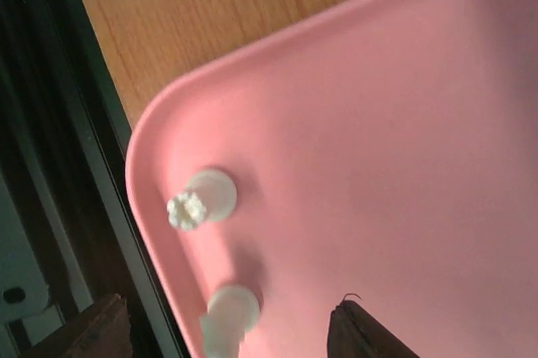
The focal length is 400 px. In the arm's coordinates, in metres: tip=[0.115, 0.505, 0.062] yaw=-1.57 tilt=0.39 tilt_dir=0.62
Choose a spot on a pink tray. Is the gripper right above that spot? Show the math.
Pink tray: pixel (379, 131)
Going straight down, the gripper lands at: (260, 265)
Gap right in the image ≈ 0.035 m
Gap up in the image ≈ 0.045 m
Image right, in the arm's axes = (cos(yaw), sin(yaw)) = (cos(-1.57), sin(-1.57)) = (0.001, -1.000)
Image up, in the arm's axes = (-sin(yaw), cos(yaw)) = (1.000, 0.001)
Move = gap right × image right + gap up × image up = 0.035 × (0.001, -1.000) + 0.045 × (1.000, 0.001) = (0.045, -0.035) m
New position = tip + move = (0.115, 0.505) + (0.045, -0.035) = (0.160, 0.470) m
Length of the move = √(0.045² + (-0.035)²) = 0.057 m
Lined up (within 0.02 m)? 0.057 ≥ 0.02, so no
